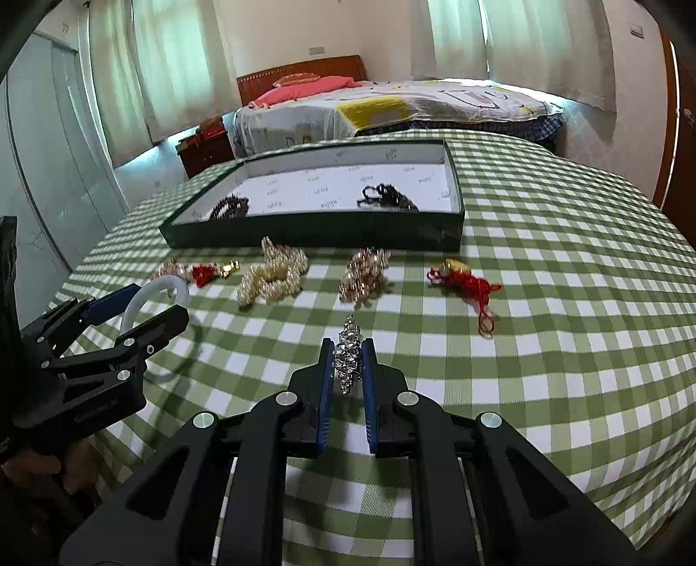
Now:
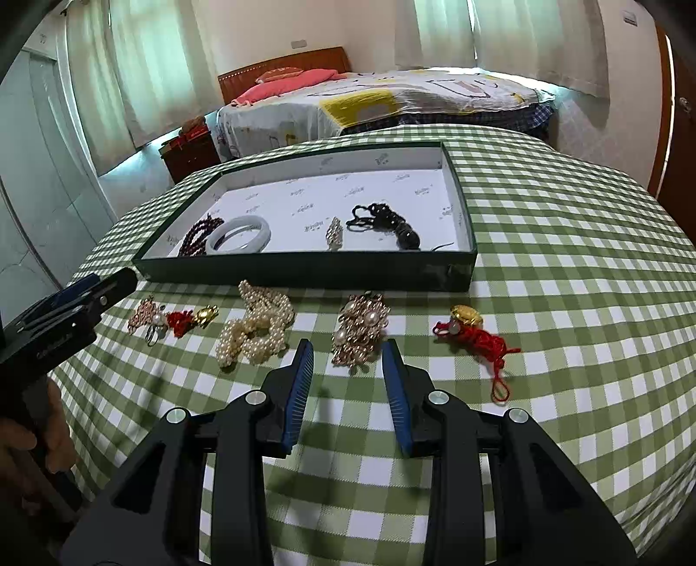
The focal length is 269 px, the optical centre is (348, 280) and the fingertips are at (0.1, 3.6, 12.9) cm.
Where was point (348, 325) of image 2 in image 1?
[355, 269]
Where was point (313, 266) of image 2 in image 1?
[326, 227]
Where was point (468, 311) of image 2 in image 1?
[458, 263]
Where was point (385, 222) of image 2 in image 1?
[391, 201]
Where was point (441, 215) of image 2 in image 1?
[440, 197]
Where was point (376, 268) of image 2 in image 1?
[380, 229]
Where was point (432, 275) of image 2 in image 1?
[428, 239]
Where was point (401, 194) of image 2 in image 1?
[406, 182]
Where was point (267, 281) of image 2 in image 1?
[285, 240]
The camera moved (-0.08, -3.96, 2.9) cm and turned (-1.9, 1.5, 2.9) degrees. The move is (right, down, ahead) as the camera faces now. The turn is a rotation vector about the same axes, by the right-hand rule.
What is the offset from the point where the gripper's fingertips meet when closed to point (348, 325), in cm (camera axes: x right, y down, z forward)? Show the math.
Same point in image 1: (355, 269)
Lens distortion: small
With the camera's turn undone = (355, 269) rotated by (1.9, -1.5, -2.9) degrees = (347, 260)
Disparity in y = 260 - 325 = -65 px
Pixels from centre = 260 - 280 = -20 px
Depth = (focal length * move down - pixels from centre * move ahead) / disparity = (269 * (-3.96) - (-20) * 2.9) / (-65) = (-1065.24 - (-58)) / (-65) = -1007.24 / (-65) = 15.5 cm
Right of the camera = (x - centre x) * depth / focal length = (348 - 348) * 15.5 / 269 = 0.0 cm
Down from the camera = (y - centre y) * depth / focal length = (325 - 280) * 15.5 / 269 = 2.6 cm
From the fingertips = (right, down, depth) - fingertips = (0.0, 2.6, 15.5) - (0.1, 3.6, 12.9) = (-0.1, -1.0, 2.6) cm
Between the fingers? no
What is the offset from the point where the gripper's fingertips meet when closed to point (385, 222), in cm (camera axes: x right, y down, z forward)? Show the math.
Same point in image 1: (391, 201)
Lens distortion: too large to triangulate
Depth ~ 22.3 cm
Right of the camera ~ 3.2 cm
Down from the camera ~ -5.0 cm
From the fingertips = (right, down, depth) - fingertips = (3.2, -5.0, 22.3) - (0.1, 3.6, 12.9) = (3.1, -8.6, 9.4) cm
Between the fingers? no
